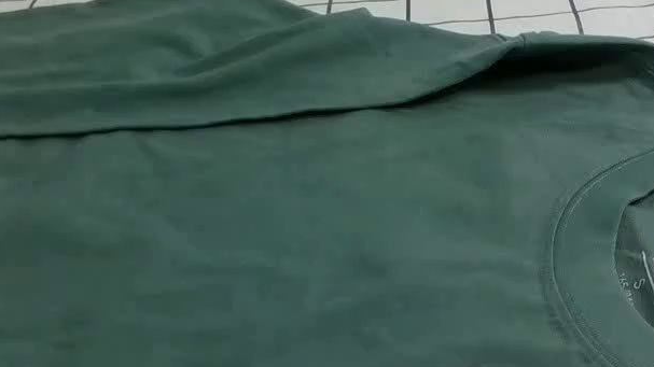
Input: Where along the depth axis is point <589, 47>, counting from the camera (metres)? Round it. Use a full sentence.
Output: The z-distance from the camera to point <589, 47> is 0.47 metres.
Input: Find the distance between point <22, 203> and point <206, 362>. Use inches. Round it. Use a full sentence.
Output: Measured point to point, point <22, 203> and point <206, 362> are 6 inches apart.
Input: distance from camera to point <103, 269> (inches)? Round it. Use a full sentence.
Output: Point <103, 269> lies at roughly 16 inches from the camera.
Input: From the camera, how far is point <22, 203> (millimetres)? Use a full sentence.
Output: The camera is separated from point <22, 203> by 448 millimetres.
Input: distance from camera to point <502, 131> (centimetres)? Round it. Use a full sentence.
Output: The distance from the camera to point <502, 131> is 45 centimetres.
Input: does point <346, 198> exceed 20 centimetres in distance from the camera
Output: Yes.
